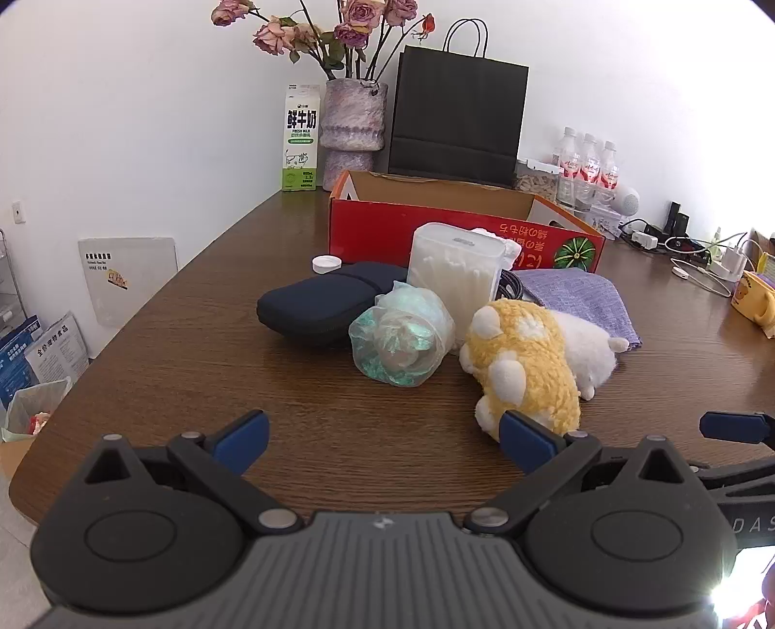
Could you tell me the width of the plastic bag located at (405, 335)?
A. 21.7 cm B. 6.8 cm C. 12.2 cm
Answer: B
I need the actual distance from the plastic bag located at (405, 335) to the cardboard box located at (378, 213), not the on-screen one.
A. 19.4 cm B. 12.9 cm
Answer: A
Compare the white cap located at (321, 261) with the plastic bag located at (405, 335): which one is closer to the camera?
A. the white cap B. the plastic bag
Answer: B
